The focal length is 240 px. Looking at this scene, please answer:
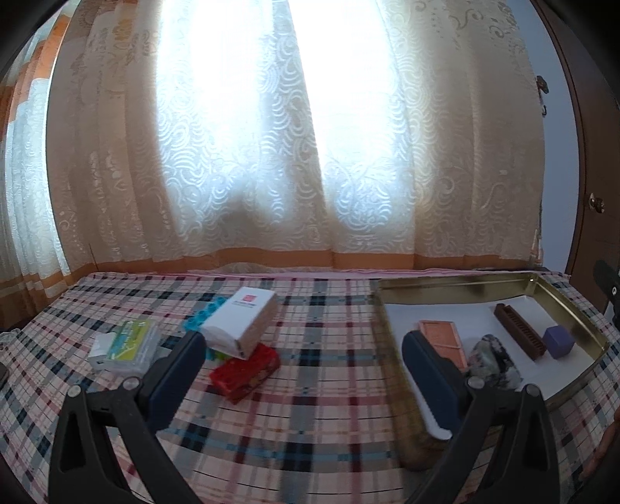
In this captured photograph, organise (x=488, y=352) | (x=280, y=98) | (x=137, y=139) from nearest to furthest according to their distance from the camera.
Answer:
(x=488, y=352) < (x=280, y=98) < (x=137, y=139)

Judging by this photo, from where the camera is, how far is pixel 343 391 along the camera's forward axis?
7.26 inches

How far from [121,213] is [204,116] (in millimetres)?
265

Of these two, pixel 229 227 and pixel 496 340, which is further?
pixel 229 227

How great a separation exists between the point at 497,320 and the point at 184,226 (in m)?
0.505

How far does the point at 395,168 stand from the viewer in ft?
1.010

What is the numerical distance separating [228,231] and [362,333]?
296 millimetres

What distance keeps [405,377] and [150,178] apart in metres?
0.452

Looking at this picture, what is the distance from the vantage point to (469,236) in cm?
34.8

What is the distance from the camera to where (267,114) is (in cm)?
29.2

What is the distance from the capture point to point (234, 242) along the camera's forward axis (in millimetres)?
427

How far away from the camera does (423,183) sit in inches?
13.00

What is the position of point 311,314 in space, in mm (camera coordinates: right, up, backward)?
(11, -62, -295)

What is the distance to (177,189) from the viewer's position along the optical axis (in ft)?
1.120

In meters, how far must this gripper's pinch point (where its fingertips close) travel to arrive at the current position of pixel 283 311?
0.179

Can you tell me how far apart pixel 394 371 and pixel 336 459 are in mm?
82

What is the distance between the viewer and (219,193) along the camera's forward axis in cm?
38.6

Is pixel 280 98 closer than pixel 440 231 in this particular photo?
Yes

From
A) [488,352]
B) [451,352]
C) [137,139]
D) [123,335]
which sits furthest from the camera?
[137,139]

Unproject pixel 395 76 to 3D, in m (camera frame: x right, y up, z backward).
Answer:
(0.134, 0.275, -0.243)

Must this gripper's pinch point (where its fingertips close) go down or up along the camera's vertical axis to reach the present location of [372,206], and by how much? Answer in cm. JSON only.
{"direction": "up", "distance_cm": 12.5}

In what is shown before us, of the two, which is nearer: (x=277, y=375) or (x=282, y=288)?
(x=277, y=375)

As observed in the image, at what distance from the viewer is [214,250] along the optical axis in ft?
1.369

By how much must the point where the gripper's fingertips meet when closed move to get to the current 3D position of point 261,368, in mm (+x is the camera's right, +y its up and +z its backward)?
(-37, -57, -63)

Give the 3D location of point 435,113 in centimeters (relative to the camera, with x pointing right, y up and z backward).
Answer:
(20.7, 23.8, -27.3)

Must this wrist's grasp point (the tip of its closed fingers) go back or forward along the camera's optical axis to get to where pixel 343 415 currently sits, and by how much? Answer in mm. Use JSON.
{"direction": "forward", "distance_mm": 30}

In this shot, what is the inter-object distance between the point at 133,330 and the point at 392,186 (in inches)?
15.61
